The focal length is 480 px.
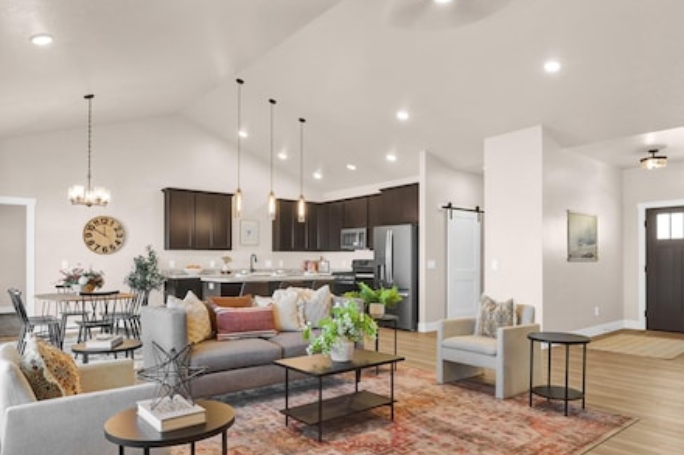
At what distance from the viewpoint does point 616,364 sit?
5.46 metres

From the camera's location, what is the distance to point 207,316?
433 centimetres

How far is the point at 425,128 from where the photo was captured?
7.02 metres

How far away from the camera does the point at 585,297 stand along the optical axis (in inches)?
278

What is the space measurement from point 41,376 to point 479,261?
7.74 meters

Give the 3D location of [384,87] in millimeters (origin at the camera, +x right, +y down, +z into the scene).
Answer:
(536, -1727, 6188)

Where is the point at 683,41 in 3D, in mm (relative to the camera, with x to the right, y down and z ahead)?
(2996, -1624, 4366)

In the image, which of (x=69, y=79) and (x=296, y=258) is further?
(x=296, y=258)

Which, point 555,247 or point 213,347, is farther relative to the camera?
point 555,247

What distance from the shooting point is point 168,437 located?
170 cm

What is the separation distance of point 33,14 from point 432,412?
4.04m

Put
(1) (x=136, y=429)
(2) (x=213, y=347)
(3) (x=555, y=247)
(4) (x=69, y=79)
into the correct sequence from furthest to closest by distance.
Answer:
(3) (x=555, y=247), (4) (x=69, y=79), (2) (x=213, y=347), (1) (x=136, y=429)

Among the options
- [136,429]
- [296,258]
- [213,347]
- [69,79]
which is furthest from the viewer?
[296,258]

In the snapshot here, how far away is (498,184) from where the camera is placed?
262 inches

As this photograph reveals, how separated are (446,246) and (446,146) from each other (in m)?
1.70

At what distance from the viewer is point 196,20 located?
4.27 m

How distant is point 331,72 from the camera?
20.2 feet

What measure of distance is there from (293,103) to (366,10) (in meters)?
2.80

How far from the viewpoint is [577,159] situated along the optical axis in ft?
23.2

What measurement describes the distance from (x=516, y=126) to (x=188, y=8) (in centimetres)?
424

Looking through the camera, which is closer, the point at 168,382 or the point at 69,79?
the point at 168,382

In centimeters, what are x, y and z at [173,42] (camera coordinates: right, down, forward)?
(-157, -171, 468)

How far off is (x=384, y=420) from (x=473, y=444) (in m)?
0.71
